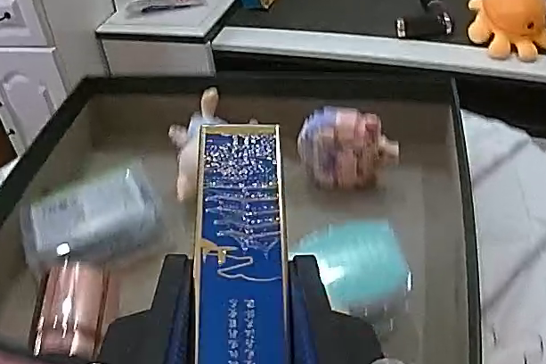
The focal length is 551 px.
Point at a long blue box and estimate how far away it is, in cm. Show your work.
Position in the image: (242, 257)
Opposite edges: (195, 294), (288, 294)
Span in the image = 288 - 195 = 93 px
Actual span ≈ 1.9 cm
Distance from the camera = focal length * actual span / span in the image = 551 * 1.9 / 93 = 11.3 cm
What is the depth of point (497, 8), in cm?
101.0
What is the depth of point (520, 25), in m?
0.993
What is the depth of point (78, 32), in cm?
125.5
